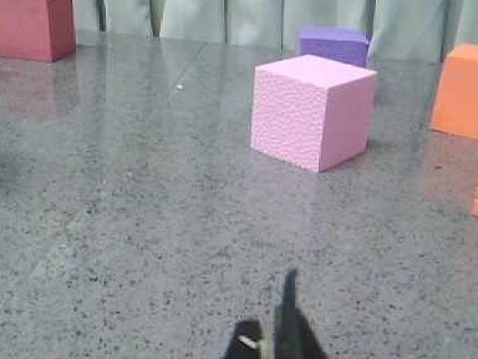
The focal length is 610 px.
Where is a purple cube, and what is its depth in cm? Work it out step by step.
Position in the image: (341, 44)
Edges: (299, 37), (367, 49)
Size in pixels = sqrt((367 - 299)^2 + (49 - 37)^2) = 69 px
Real size ≈ 6.0 cm
Distance = focal length * real size / size in pixels = 610 * 6.0 / 69 = 53.0 cm
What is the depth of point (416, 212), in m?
0.37
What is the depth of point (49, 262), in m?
0.29
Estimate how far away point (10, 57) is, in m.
0.61
